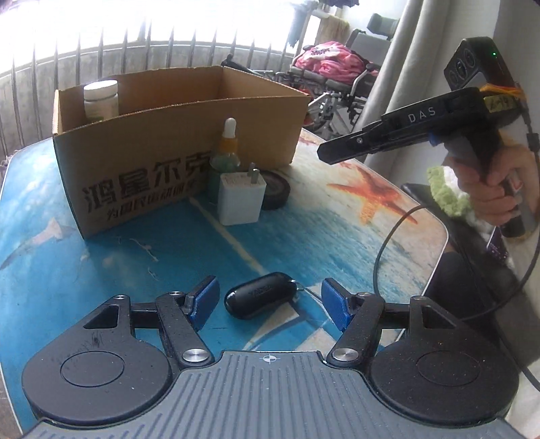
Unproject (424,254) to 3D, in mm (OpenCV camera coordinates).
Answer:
(187, 37, 275)

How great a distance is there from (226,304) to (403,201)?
0.32 metres

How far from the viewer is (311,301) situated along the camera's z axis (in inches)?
7.85

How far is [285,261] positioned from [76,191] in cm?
19.1

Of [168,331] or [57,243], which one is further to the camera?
[57,243]

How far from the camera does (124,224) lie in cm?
21.3

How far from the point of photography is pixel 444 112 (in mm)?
130

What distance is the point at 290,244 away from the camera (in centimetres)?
24.3

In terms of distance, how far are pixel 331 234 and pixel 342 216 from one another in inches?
1.57

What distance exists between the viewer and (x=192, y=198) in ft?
0.86

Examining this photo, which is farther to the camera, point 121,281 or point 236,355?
point 121,281

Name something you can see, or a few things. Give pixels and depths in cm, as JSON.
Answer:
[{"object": "white charger plug", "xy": [240, 197], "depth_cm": 22.9}, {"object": "table", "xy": [304, 236], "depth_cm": 25.6}, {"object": "dropper bottle", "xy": [225, 152], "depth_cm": 22.7}, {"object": "black key fob", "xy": [260, 295], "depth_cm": 17.2}, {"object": "dark round tin", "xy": [276, 192], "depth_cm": 27.9}]

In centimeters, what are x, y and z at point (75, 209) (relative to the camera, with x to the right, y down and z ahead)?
(-16.4, -1.2, 16.1)

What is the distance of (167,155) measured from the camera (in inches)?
8.05

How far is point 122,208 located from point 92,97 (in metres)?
0.17

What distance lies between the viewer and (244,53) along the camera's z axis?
1411mm

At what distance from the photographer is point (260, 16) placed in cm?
126.3
